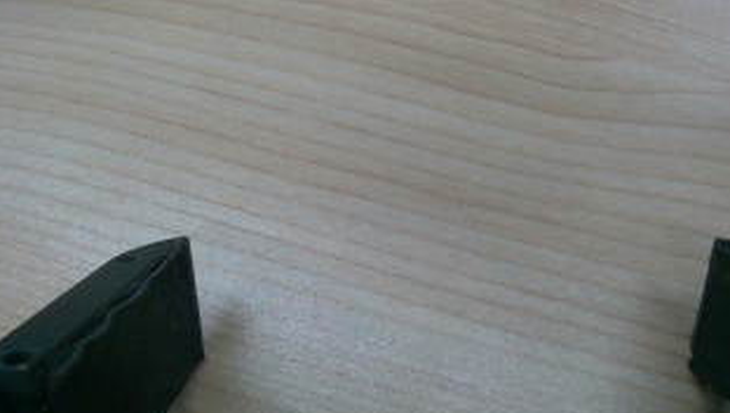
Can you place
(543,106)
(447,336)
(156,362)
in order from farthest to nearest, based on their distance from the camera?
(543,106) > (447,336) > (156,362)

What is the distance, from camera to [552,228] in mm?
103

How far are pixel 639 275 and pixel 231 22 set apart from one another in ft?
0.383

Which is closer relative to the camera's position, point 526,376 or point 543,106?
point 526,376

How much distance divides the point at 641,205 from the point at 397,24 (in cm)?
7.5

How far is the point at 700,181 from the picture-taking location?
0.106m

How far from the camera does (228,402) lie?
0.092 meters

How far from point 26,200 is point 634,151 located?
13.5cm

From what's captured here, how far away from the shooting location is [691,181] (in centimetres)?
10.6

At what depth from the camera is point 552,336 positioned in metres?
0.093

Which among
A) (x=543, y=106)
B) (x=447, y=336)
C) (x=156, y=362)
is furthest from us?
(x=543, y=106)

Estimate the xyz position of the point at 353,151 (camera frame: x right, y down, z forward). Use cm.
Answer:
(-0.2, -1.2, 11.6)

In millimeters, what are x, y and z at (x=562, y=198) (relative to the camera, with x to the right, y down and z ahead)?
(42, -2, 107)

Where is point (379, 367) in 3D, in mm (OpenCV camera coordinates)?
(3, 29, 93)

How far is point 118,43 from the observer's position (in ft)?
0.451

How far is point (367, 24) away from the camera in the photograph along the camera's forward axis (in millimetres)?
135

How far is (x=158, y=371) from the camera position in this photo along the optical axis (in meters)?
0.073

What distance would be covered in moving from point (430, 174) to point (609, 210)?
39 millimetres

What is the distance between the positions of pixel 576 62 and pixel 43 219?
128mm

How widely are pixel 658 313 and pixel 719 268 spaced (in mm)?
23

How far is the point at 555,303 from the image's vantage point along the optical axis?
0.096m

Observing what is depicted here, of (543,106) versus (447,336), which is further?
(543,106)
